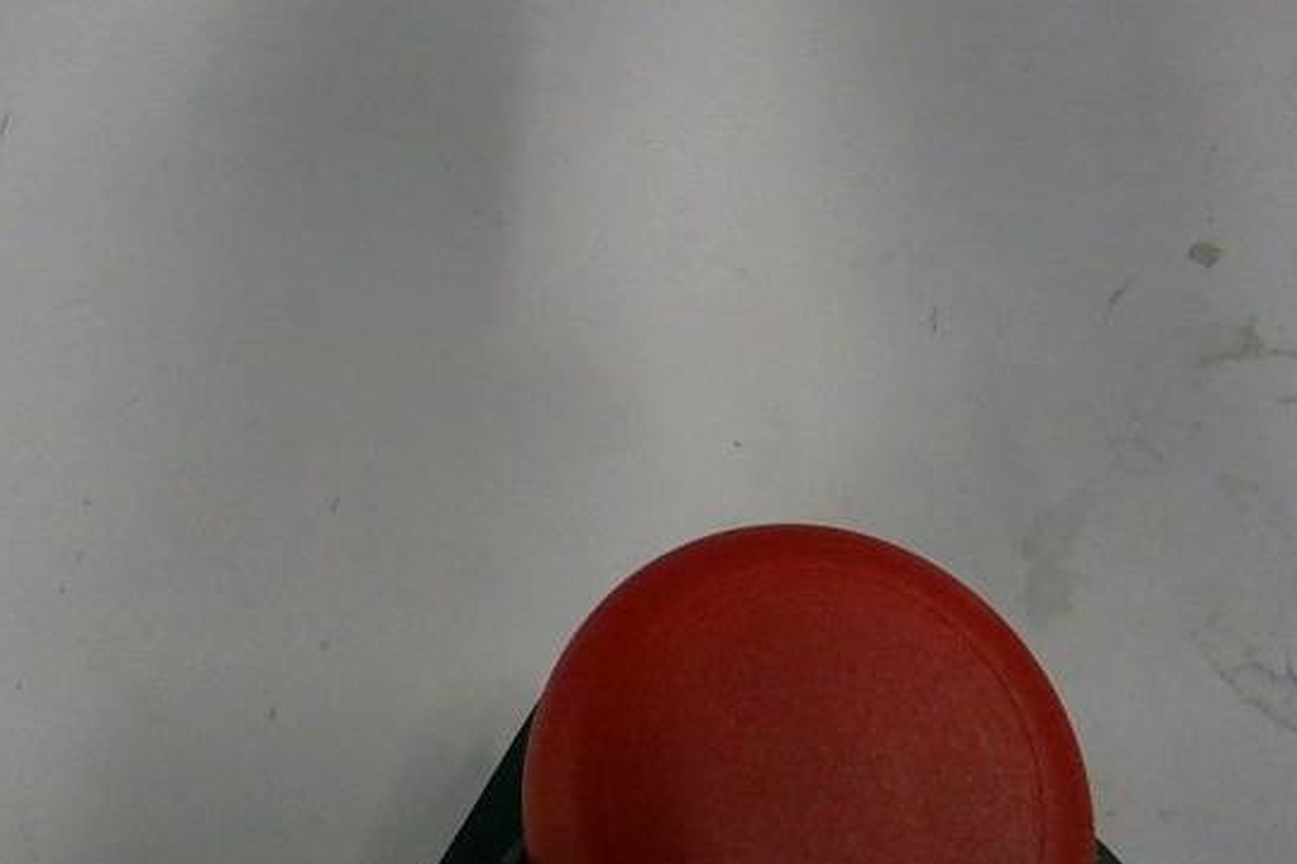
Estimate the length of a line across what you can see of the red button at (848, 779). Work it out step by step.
True size ≈ 3.8 cm
Opposite edges: (522, 779), (1087, 779)
Apparent size = 1087 - 522 = 565 px
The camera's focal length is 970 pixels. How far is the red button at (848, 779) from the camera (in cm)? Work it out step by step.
Depth = focal length * true size / apparent size = 970 * 3.8 / 565 = 6.5 cm
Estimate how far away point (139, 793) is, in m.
0.126
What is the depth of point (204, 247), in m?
0.155
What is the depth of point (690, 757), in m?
0.064
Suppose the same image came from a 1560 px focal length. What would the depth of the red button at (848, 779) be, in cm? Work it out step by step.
Depth = focal length * true size / apparent size = 1560 * 3.8 / 565 = 10.5 cm
